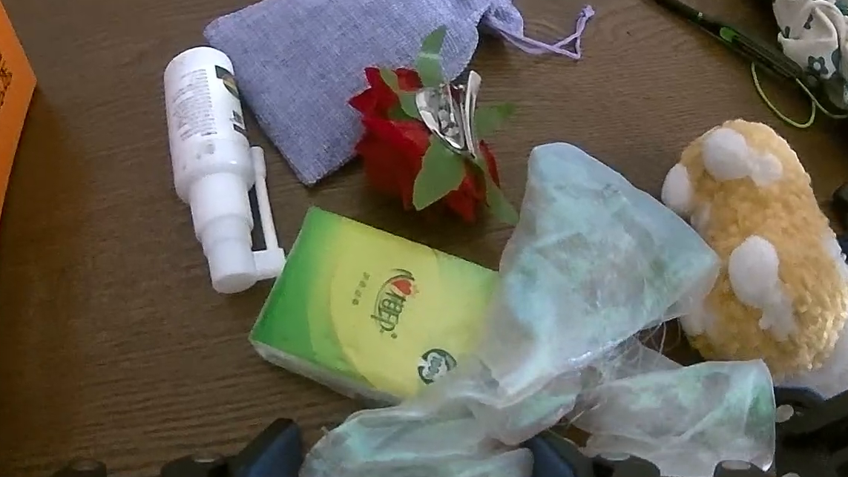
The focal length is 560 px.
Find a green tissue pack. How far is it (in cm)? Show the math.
Pixel: (372, 310)
Endpoints: (342, 393), (398, 236)
Span in pixels = sqrt((398 - 342)^2 + (393 - 236)^2) = 167 px
True span: about 5.1 cm
Distance from the camera = focal length * true span / span in pixels = 560 * 5.1 / 167 = 17.1 cm
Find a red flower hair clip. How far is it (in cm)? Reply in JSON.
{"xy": [432, 141], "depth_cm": 16.7}
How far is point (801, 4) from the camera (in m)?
0.25
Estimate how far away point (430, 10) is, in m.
0.20
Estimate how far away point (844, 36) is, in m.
0.23
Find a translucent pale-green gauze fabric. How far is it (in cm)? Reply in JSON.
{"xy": [594, 260], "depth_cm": 15.0}
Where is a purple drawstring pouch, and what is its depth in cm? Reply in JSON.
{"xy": [357, 44], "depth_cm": 19.8}
